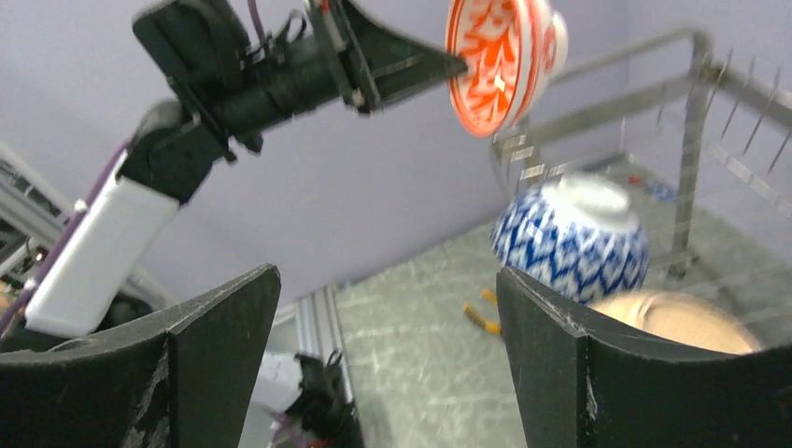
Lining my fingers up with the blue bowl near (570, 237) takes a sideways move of 0.114 m to the right.
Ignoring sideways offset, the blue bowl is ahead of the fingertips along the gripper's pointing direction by 0.080 m.
